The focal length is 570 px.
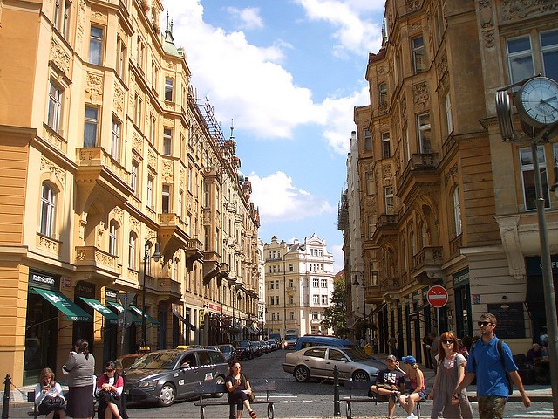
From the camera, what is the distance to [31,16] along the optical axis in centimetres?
2161

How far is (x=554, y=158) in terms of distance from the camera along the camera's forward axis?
65.7 feet

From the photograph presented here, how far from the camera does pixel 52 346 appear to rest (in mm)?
23016

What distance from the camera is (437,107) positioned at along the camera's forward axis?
2716 centimetres

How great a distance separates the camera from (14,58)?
21141 mm

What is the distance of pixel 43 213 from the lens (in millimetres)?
22328

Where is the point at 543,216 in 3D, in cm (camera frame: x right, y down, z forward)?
(487, 14, 1057)

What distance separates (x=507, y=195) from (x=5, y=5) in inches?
776

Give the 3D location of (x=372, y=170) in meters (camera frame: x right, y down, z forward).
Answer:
(8.12, -3.36, 49.78)

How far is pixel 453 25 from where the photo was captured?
23.5 metres

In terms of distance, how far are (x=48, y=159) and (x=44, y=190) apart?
1240mm

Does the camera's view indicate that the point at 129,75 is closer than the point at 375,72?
Yes

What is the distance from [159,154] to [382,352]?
86.7ft

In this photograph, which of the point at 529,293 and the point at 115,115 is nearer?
the point at 529,293

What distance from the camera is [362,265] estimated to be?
6203 centimetres

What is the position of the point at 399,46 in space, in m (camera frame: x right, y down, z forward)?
(6.83, -9.20, 32.50)

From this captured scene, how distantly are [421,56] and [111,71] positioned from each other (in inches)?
621

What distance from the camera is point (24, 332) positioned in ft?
66.9

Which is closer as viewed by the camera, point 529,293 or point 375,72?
point 529,293

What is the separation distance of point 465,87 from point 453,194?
14.9 ft

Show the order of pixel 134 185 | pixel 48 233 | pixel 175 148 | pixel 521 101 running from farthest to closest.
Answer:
pixel 175 148
pixel 134 185
pixel 48 233
pixel 521 101

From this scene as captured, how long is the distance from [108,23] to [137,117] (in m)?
7.15

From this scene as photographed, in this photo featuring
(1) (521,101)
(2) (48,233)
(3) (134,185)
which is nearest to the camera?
(1) (521,101)
